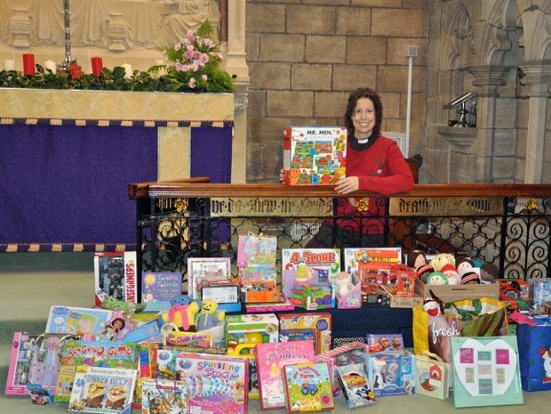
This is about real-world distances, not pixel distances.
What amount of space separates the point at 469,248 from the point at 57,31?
454cm

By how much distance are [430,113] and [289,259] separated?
4.44 meters

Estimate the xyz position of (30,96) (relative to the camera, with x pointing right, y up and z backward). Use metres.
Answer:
(-1.78, 0.80, -5.30)

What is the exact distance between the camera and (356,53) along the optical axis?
26.6 ft

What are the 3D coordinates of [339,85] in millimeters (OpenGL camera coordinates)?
(727, 1363, -8115)

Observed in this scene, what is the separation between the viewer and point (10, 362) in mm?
4035

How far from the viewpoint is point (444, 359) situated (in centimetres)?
397

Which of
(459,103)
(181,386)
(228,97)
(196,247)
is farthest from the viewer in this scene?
(459,103)

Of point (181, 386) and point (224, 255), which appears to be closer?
point (181, 386)

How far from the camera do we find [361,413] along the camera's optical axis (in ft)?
12.3

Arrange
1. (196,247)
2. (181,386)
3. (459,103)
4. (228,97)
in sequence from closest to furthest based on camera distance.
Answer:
(181,386), (196,247), (228,97), (459,103)

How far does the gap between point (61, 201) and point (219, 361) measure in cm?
233

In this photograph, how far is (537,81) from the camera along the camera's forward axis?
6.17 metres

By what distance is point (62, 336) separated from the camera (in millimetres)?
3964

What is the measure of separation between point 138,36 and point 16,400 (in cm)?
433

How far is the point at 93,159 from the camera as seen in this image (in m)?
5.45

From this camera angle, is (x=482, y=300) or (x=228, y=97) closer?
(x=482, y=300)

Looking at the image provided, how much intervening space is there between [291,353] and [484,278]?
1444 mm

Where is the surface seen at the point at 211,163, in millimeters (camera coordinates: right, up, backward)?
(-493, 338, -5620)

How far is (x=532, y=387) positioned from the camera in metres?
4.01

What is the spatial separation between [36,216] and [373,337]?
9.03 ft

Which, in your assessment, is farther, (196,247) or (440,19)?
(440,19)

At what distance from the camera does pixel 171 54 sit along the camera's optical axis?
18.7ft
